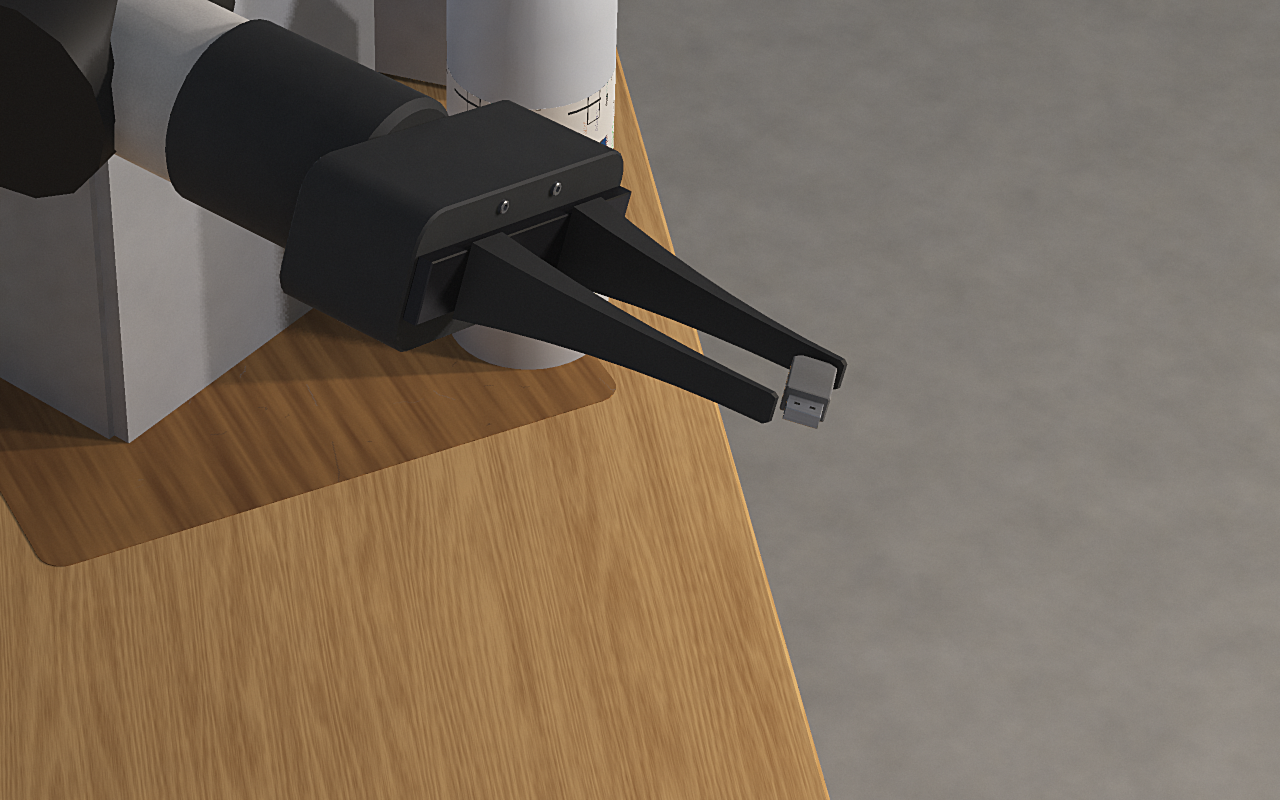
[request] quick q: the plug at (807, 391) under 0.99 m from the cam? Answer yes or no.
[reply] No
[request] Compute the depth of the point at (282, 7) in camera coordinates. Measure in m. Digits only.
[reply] 1.72
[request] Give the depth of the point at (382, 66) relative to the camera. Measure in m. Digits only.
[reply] 1.98
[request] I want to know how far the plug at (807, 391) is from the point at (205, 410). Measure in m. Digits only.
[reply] 0.57
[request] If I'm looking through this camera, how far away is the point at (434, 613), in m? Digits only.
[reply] 1.69
